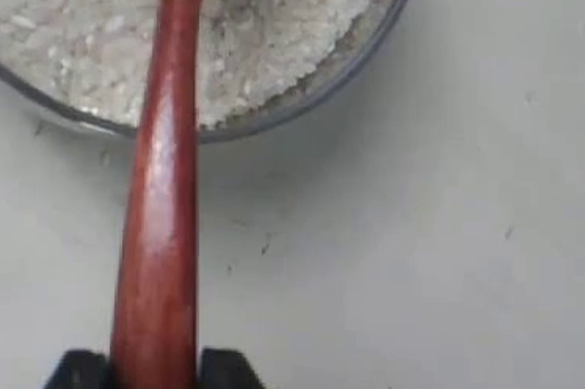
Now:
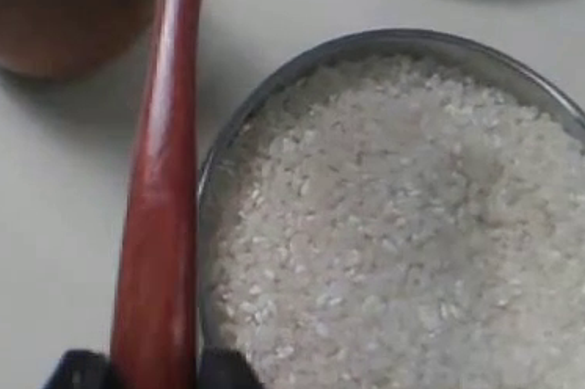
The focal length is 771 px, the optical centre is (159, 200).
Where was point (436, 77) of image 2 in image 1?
out of view
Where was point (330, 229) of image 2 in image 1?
out of view
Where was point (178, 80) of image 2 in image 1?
moved
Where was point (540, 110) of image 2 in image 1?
out of view
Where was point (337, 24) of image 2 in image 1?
out of view
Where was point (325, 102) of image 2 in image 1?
out of view
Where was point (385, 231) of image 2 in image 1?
out of view
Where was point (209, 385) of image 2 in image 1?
on the gripper
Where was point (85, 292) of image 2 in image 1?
out of view
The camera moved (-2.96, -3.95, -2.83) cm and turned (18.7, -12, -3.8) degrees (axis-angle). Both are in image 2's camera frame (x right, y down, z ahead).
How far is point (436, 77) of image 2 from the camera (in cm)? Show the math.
Same point in image 1: out of view, so can't triangulate
Depth by eye: about 23.6 cm
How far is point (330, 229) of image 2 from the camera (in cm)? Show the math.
Same point in image 1: out of view, so can't triangulate
Depth by eye: about 21.1 cm
